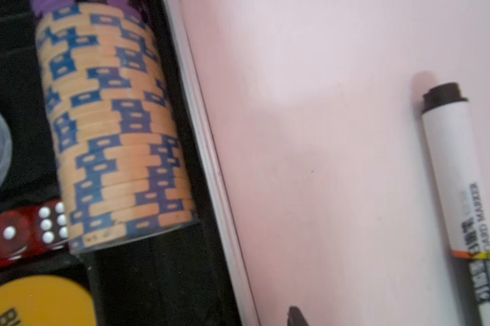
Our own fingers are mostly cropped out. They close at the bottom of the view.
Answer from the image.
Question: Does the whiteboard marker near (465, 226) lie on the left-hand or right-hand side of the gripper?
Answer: right

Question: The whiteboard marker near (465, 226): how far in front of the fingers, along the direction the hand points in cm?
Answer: 2.4 centimeters

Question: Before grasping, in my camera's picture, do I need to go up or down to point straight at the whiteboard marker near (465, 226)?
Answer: up

